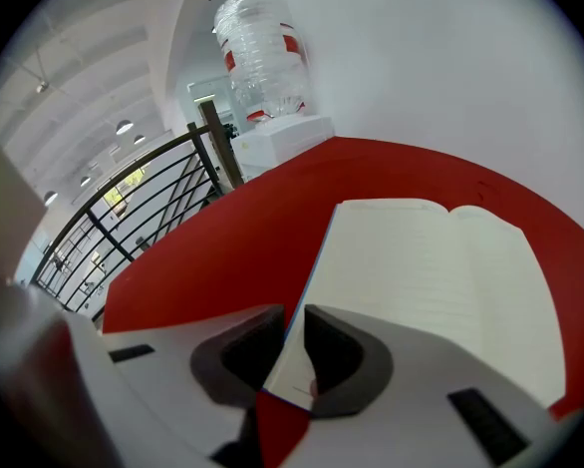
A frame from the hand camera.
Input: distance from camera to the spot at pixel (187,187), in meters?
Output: 2.440
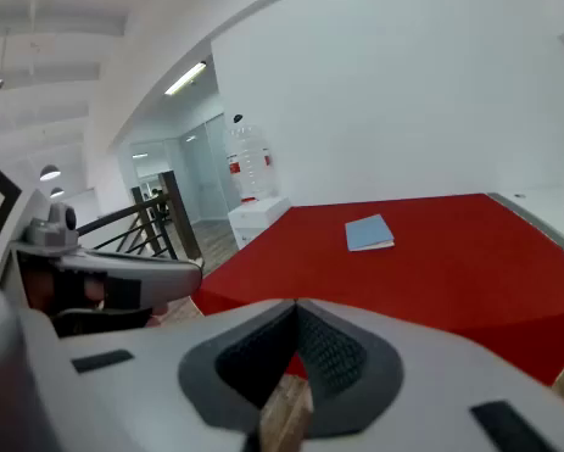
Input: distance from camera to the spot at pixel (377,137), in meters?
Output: 0.816
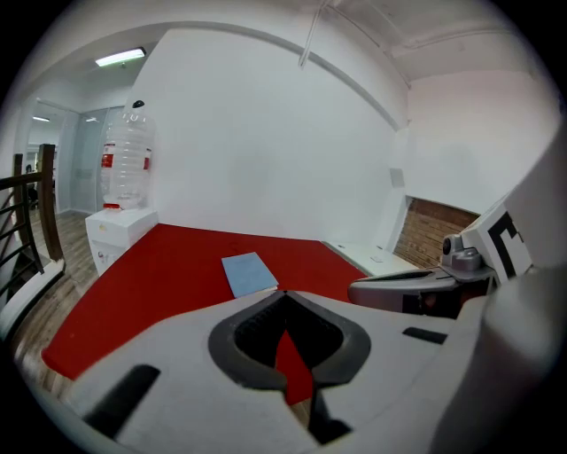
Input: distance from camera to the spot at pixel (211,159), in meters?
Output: 0.641
